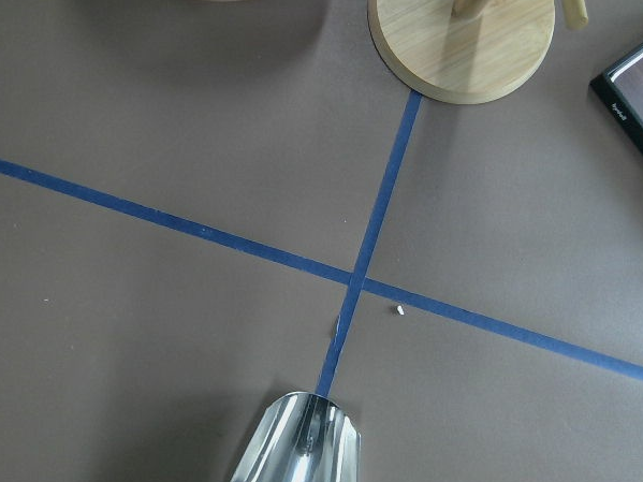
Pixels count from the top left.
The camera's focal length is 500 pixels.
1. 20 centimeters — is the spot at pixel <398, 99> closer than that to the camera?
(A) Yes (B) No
(B) No
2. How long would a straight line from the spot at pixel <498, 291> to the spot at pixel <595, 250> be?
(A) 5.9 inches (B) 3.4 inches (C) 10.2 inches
(B) 3.4 inches
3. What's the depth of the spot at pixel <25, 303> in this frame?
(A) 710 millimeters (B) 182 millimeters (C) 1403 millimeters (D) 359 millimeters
(D) 359 millimeters
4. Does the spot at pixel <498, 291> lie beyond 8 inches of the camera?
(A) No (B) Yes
(B) Yes
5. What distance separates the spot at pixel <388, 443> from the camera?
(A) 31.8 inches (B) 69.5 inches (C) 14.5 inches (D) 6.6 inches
(C) 14.5 inches
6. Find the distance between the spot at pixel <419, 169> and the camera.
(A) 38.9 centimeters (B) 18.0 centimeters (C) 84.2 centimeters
(A) 38.9 centimeters
